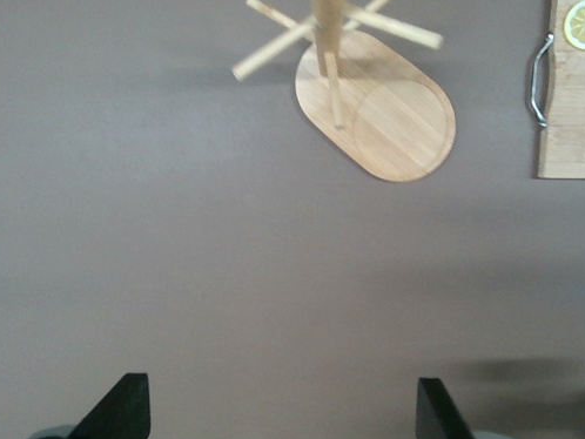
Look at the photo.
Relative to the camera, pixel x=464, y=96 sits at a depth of 57.2 cm.
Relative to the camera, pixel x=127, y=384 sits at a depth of 13.9 cm.
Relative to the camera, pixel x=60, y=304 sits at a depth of 64.3 cm.
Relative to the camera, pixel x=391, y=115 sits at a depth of 57.4 cm.
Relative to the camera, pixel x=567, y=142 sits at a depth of 55.4 cm.
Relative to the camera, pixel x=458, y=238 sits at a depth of 59.4 cm.
